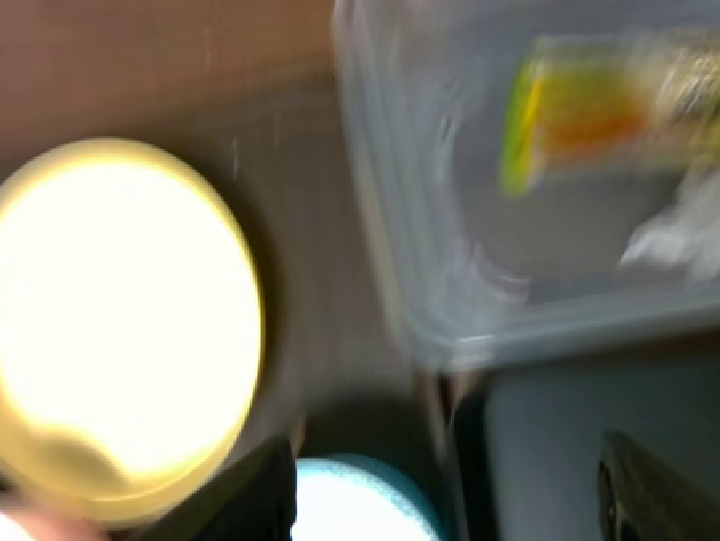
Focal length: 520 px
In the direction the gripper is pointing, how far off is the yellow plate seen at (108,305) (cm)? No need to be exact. 18 cm
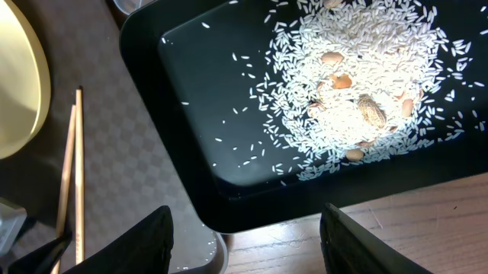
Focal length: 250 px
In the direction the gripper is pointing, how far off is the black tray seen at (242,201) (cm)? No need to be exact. 12 cm
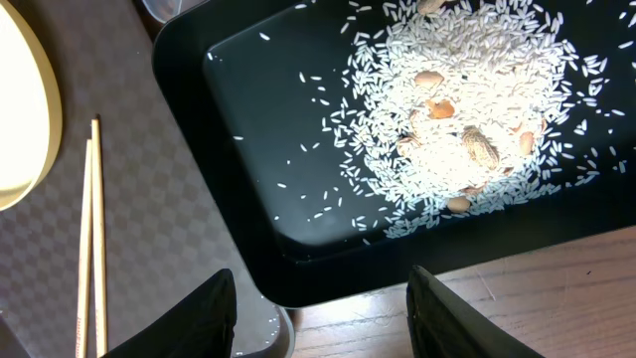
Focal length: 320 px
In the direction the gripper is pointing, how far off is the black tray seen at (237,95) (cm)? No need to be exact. 15 cm
